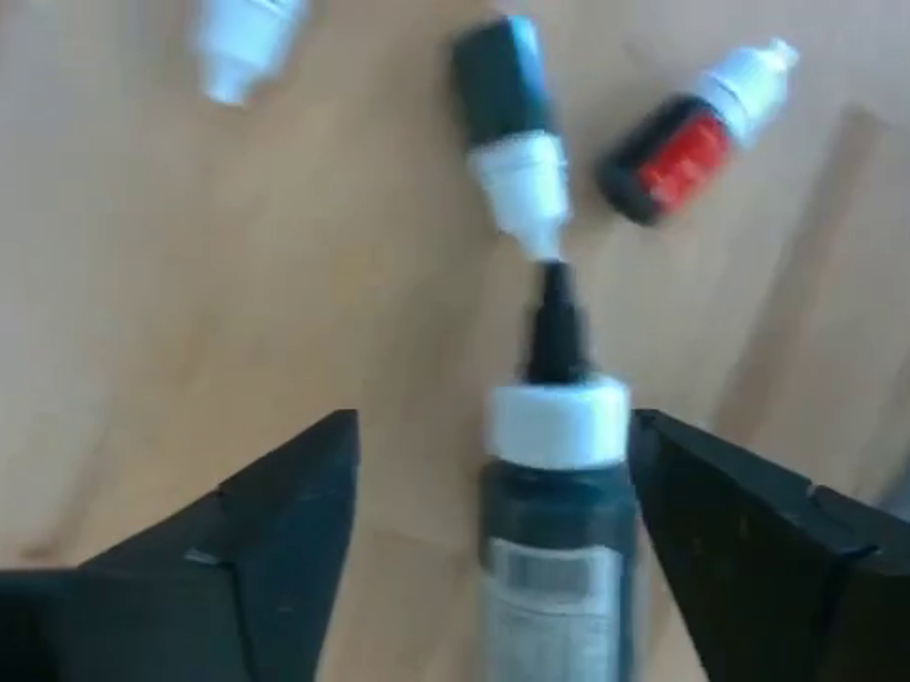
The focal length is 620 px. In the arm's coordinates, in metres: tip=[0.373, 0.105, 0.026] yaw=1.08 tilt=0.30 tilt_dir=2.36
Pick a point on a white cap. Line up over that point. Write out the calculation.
White cap: at (560, 425)
Where the gripper would land: (499, 426)
Error right in the picture ≈ 0.011 m
Error up in the picture ≈ 0.001 m
Picture right, in the arm's axes = (cos(yaw), sin(yaw)) = (cos(1.08), sin(1.08)) = (0.471, 0.882)
Picture up, in the arm's axes = (-sin(yaw), cos(yaw)) = (-0.882, 0.471)
Move = error right * picture right + error up * picture up = 0.011 * (0.471, 0.882) + 0.001 * (-0.882, 0.471) = (0.004, 0.010) m
Target = tip + move = (0.373, 0.105) + (0.004, 0.010) = (0.377, 0.115) m
Length of the move = sqrt(0.004^2 + 0.010^2) = 0.011 m
Lined up already (within 0.02 m)? 0.011 < 0.02, so yes
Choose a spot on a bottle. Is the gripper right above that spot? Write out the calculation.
Bottle: at (656, 169)
Where the gripper would land: (499, 426)
Error right in the picture ≈ 0.033 m
Error up in the picture ≈ 0.052 m
Picture right, in the arm's axes = (cos(yaw), sin(yaw)) = (cos(1.08), sin(1.08)) = (0.471, 0.882)
Picture up, in the arm's axes = (-sin(yaw), cos(yaw)) = (-0.882, 0.471)
Move = error right * picture right + error up * picture up = 0.033 * (0.471, 0.882) + 0.052 * (-0.882, 0.471) = (-0.030, 0.054) m
Target = tip + move = (0.373, 0.105) + (-0.030, 0.054) = (0.343, 0.159) m
Length of the move = sqrt((-0.030)^2 + 0.054^2) = 0.062 m
Lined up (within 0.02 m)? 0.062 >= 0.02, so no
